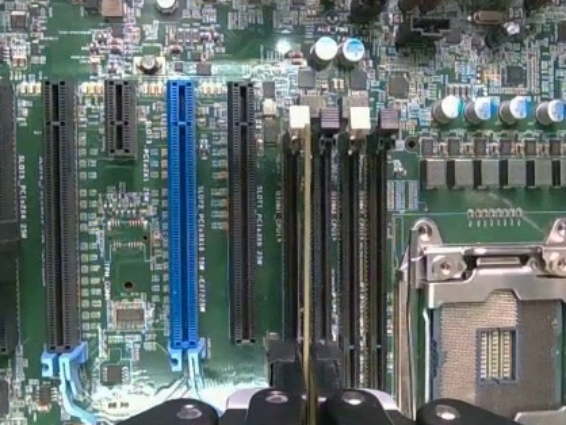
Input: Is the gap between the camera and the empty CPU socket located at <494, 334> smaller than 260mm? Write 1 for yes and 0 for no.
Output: 1
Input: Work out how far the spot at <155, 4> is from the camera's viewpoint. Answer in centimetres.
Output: approx. 18.5cm
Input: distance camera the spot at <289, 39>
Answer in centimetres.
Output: approx. 19.3cm
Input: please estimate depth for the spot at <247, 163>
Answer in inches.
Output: approx. 7.4in
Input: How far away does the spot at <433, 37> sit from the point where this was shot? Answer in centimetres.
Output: approx. 18.9cm
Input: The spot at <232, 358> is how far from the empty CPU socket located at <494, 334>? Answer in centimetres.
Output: approx. 10.0cm
